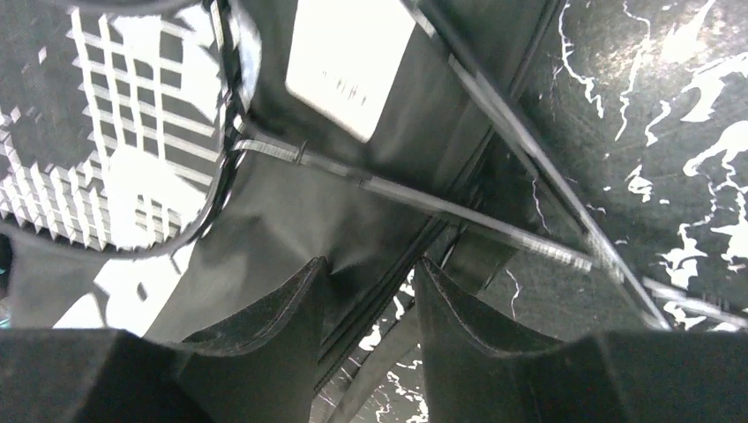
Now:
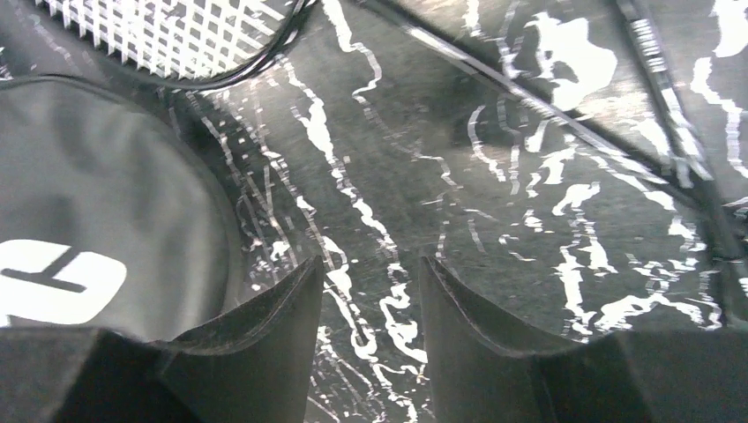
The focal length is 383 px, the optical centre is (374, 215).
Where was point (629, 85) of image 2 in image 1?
out of view
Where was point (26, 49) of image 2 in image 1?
out of view
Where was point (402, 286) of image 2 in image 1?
hidden
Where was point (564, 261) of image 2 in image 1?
[677, 246]
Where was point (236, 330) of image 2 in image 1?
on the gripper
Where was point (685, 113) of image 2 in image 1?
out of view
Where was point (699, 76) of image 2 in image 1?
out of view
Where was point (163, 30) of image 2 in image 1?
out of view
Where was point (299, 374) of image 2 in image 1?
on the gripper
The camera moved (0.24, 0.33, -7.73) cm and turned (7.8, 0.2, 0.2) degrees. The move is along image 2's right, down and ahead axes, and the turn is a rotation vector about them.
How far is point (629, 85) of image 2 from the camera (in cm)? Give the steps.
In image 1: out of view, so can't triangulate
Depth by eye ≈ 15.4 cm
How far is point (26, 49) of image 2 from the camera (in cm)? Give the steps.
In image 1: out of view, so can't triangulate
Depth by eye ≈ 24.4 cm
